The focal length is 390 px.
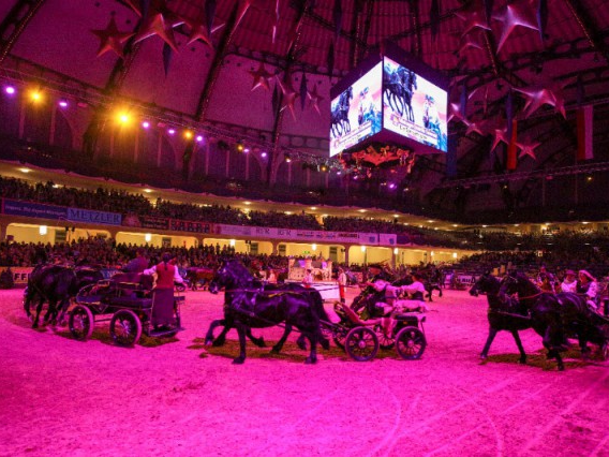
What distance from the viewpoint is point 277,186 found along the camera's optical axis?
42266 millimetres

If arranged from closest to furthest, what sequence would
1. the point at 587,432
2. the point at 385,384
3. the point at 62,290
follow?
1. the point at 587,432
2. the point at 385,384
3. the point at 62,290

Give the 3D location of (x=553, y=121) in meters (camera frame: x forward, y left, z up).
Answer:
(41.78, -26.61, 11.39)

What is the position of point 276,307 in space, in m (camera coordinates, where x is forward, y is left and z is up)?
(7.50, 0.55, -1.52)

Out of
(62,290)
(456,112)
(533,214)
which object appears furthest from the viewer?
(533,214)

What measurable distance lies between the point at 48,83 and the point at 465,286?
108 ft

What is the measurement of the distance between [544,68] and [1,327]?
1324 inches

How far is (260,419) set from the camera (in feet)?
15.0

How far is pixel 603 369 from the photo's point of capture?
7673 millimetres

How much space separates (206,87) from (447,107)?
21.1 metres

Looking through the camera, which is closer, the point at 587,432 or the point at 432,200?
the point at 587,432

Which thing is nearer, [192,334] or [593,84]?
[192,334]

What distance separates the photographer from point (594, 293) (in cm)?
999

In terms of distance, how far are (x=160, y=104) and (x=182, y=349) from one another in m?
30.0

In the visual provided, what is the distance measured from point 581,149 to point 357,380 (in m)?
24.4

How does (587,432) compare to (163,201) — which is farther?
(163,201)

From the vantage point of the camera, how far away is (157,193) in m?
36.6

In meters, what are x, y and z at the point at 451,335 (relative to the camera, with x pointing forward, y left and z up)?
(11.05, -4.17, -3.02)

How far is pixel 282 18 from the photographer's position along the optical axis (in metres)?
25.6

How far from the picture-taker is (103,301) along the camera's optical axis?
8.55 m

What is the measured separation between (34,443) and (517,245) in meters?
53.1

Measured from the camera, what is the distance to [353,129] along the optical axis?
1756 cm

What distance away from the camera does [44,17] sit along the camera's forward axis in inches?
954
